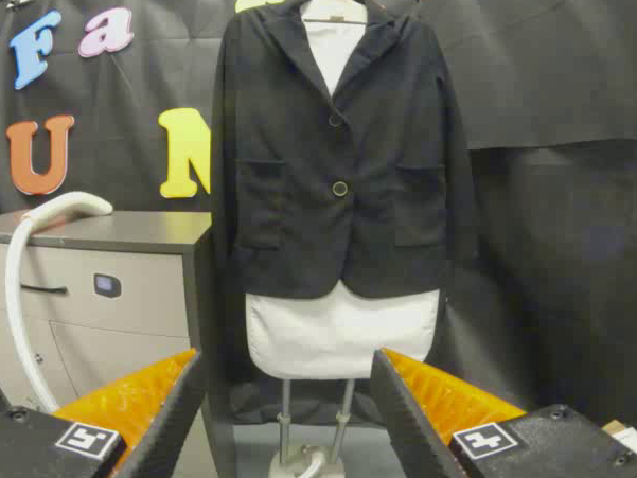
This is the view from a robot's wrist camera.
the black jacket near x=338, y=154 distance to camera	51.1 cm
farther one between the cabinet near x=89, y=302 and the white form near x=341, y=329	the white form
distance from camera to the spot at pixel x=169, y=192	94.6 cm
straight-line distance the spot at pixel x=140, y=352 to the white form near x=341, y=329	31.7 cm
real distance the cabinet near x=89, y=302 to the spot at pixel x=169, y=192	60.6 cm
depth at the spot at pixel x=70, y=378	42.8 cm
